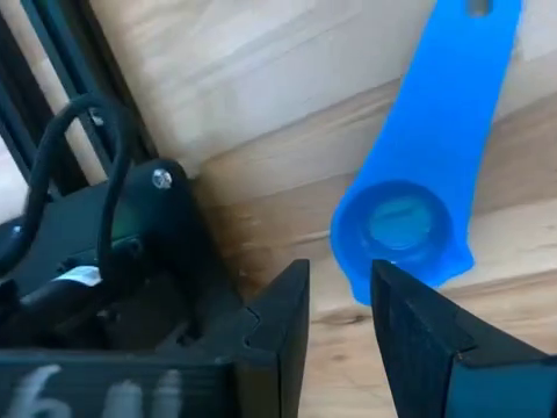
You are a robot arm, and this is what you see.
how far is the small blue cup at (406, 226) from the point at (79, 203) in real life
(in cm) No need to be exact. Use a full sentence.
The distance of the point at (79, 203) from the small blue cup at (406, 226) is about 16 cm.
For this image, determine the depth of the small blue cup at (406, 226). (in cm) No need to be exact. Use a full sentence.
The small blue cup at (406, 226) appears at a camera distance of 15 cm.
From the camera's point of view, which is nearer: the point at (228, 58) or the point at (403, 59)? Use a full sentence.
Between the point at (228, 58) and the point at (403, 59), the lens is nearest to the point at (403, 59).
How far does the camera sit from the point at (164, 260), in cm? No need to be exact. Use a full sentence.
By my estimate, the point at (164, 260) is 20 cm from the camera.
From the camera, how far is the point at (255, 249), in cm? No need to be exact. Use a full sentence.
The depth at the point at (255, 249) is 21 cm.
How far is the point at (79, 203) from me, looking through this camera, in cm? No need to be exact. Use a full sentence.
The image puts the point at (79, 203) at a depth of 20 cm.
